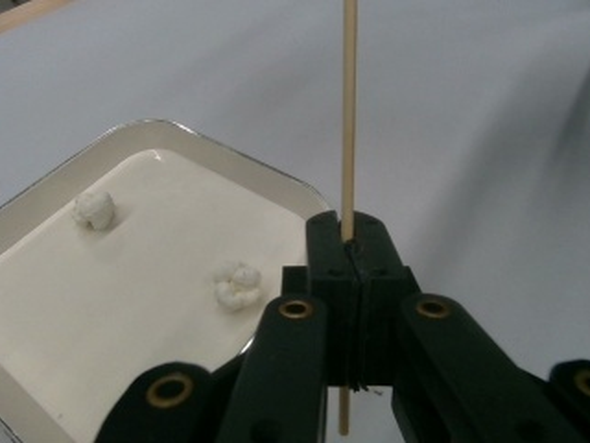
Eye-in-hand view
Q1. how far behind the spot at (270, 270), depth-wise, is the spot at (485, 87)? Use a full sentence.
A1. Taking the spot at (270, 270) as the reference, the spot at (485, 87) is farther away by 3.2 inches.

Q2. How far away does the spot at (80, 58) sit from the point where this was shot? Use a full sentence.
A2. The scene depth at the spot at (80, 58) is 12.8 inches.

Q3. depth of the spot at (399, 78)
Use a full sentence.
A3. The estimated depth of the spot at (399, 78) from the camera is 11.2 inches.

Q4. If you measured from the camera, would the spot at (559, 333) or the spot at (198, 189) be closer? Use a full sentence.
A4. Checking the spot at (559, 333) against the spot at (198, 189), the one with less depth is the spot at (559, 333).

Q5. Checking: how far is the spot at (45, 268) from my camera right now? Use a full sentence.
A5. The camera is separated from the spot at (45, 268) by 7.8 inches.

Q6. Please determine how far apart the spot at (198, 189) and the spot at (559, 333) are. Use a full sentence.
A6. The spot at (198, 189) and the spot at (559, 333) are 7.4 inches apart.

